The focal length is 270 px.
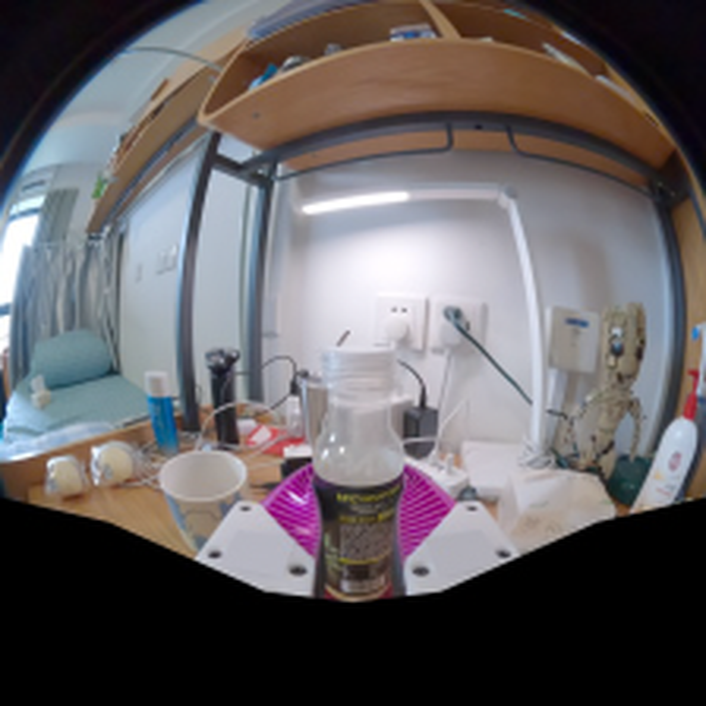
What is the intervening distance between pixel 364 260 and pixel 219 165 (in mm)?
336

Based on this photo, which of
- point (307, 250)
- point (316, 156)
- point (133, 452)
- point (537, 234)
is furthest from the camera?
point (307, 250)

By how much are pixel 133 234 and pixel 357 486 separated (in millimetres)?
1619

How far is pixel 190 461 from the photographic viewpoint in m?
0.213

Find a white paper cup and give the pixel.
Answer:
(206, 493)

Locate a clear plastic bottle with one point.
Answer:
(360, 474)

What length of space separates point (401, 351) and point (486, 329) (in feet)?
0.473

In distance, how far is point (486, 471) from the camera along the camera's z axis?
31.3 cm

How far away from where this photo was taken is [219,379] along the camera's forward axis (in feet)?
1.232

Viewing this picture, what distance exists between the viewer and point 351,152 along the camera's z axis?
0.397 metres

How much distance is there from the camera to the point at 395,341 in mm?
443

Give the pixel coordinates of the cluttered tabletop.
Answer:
[67,509]

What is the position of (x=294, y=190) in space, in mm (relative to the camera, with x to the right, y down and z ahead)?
(-131, -349, 515)

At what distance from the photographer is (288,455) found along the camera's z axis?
0.294m

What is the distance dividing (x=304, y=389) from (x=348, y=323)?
17.1cm

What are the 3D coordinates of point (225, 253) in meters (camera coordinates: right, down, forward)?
(-0.325, -0.245, 0.607)

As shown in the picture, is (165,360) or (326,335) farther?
(165,360)

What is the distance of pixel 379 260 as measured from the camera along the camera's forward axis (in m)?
0.455

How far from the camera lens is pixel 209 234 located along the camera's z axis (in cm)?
64.1

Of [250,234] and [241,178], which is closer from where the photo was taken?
[241,178]
